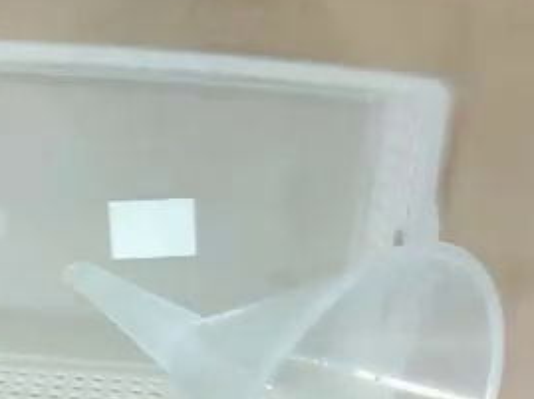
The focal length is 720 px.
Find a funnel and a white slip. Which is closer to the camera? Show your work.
Funnel: at (366, 360), depth ≈ 18.1 cm
White slip: at (151, 225), depth ≈ 42.9 cm
Compare the depths: 18.1 < 42.9
Closer to the camera: funnel
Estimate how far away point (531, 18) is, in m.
0.39
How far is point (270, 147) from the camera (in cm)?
41.5
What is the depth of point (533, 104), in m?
0.41
